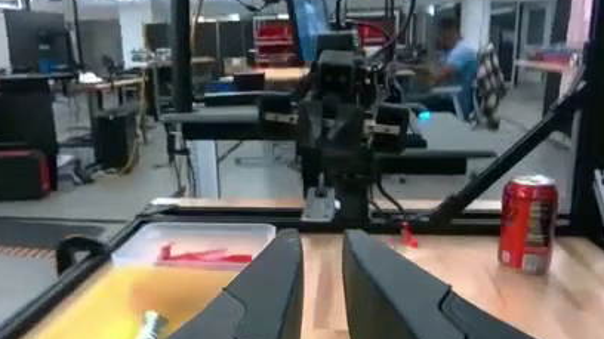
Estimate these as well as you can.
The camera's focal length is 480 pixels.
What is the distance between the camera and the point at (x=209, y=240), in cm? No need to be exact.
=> The estimated depth of the point at (x=209, y=240) from the camera is 67 centimetres.
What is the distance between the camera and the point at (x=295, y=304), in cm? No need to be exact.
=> The estimated depth of the point at (x=295, y=304) from the camera is 8 centimetres.
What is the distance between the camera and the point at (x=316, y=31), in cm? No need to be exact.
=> The estimated depth of the point at (x=316, y=31) from the camera is 129 centimetres.
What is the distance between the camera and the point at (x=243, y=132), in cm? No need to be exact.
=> The estimated depth of the point at (x=243, y=132) from the camera is 114 centimetres.
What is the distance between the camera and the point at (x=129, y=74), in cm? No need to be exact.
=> The estimated depth of the point at (x=129, y=74) from the camera is 527 centimetres.
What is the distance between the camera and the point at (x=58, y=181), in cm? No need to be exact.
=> The estimated depth of the point at (x=58, y=181) from the camera is 430 centimetres.
